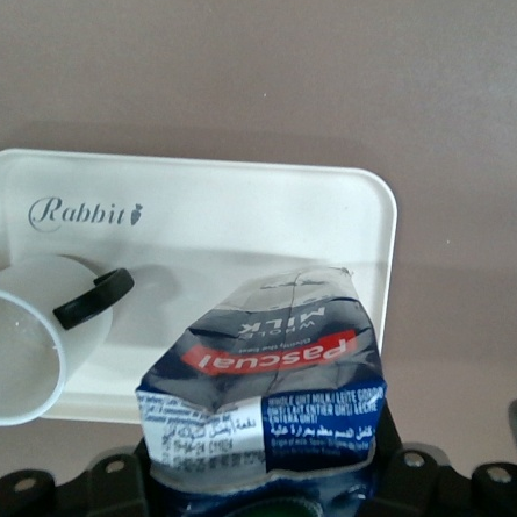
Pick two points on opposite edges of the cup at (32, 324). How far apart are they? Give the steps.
Physical size ≈ 11.2 cm
Edges: (32, 258), (32, 418)
Apparent size = 418 − 258 = 160 px
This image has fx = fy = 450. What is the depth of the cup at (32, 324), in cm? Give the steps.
Distance = focal length × physical size ÷ apparent size = 450 × 11.2 ÷ 160 = 31.5 cm
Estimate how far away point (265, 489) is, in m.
0.101
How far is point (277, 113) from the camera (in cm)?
32.0
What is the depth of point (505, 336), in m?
0.367
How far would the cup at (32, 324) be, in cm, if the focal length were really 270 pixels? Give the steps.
Distance = focal length × physical size ÷ apparent size = 270 × 11.2 ÷ 160 = 18.9 cm
